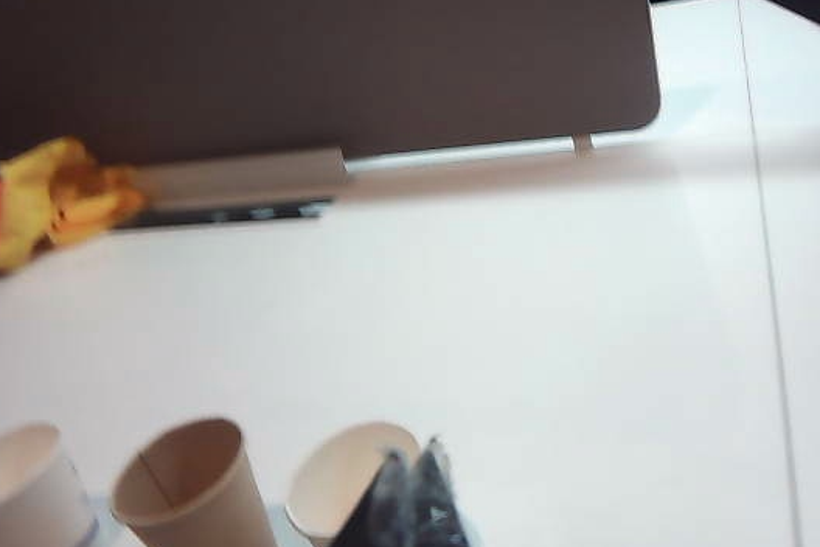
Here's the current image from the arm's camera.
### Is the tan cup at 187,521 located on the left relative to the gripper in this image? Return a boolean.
true

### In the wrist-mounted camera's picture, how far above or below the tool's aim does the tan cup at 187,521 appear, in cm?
down: 27

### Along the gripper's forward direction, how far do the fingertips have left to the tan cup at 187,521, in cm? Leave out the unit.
16

